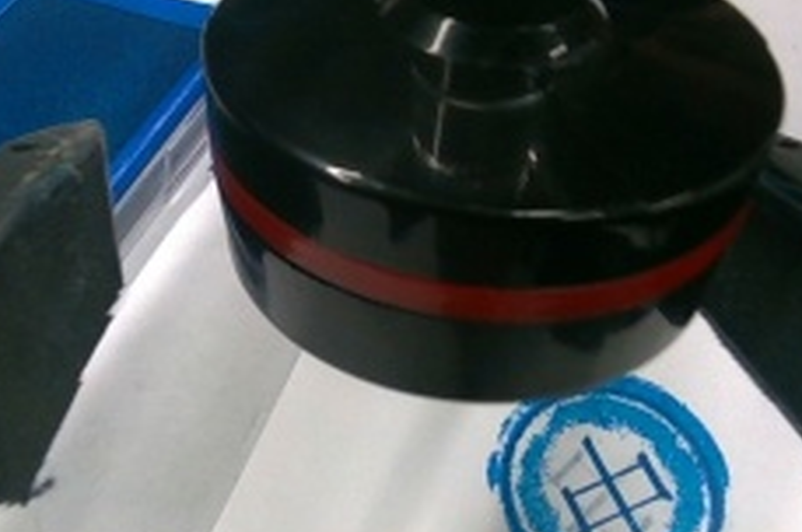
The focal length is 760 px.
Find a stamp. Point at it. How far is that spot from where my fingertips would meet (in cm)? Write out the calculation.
Where the fingertips would meet: pixel (391, 184), depth: about 10.8 cm
Stamp: pixel (607, 470), depth: about 14.5 cm
Forward = object depth - fingertip depth = 14.5 - 10.8 = 3.7 cm
Right of the fingertips: about 4.3 cm
Down from the fingertips: about 5.3 cm
Straight-line distance = sqrt(forward^2 + right^2 + down^2) = sqrt(3.7^2 + 4.3^2 + 5.3^2) = 7.8 cm
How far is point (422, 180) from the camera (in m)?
0.07
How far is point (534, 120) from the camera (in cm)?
6.7
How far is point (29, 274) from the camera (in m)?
0.08
